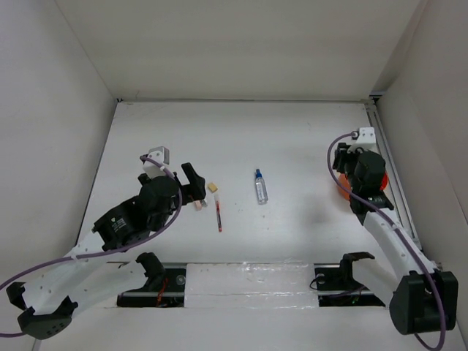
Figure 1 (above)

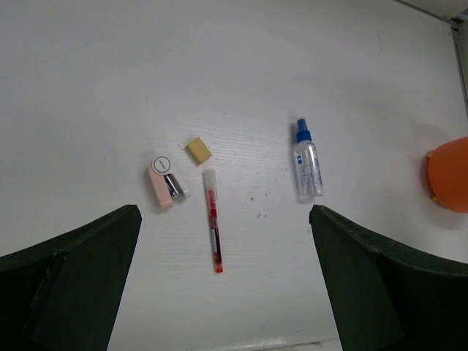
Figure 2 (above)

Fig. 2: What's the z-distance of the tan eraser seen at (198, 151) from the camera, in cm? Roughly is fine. 40 centimeters
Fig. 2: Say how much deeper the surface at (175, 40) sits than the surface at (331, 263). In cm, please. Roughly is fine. 31 centimeters
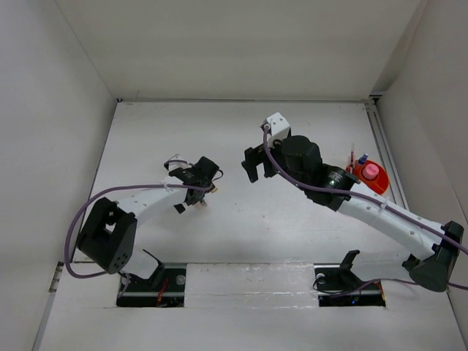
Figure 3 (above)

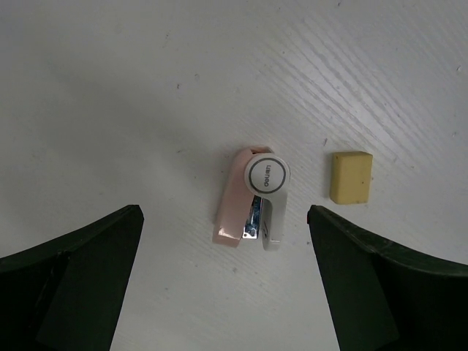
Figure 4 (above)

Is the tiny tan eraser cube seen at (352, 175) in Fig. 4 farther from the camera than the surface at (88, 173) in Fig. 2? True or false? false
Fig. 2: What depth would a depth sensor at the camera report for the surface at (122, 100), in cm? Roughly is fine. 38 centimeters
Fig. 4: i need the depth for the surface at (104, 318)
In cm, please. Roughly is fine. 11 centimeters
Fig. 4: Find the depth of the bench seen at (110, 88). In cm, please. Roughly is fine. 16 centimeters
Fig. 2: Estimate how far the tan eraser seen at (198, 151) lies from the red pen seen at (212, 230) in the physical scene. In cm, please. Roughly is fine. 11 centimeters
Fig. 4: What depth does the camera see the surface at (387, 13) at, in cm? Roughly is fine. 16 centimeters
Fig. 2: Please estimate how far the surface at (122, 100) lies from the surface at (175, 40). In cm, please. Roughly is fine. 13 centimeters
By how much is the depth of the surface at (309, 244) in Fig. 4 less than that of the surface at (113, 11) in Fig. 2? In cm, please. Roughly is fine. 20 centimeters
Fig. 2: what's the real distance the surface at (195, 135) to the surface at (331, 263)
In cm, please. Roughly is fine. 32 centimeters
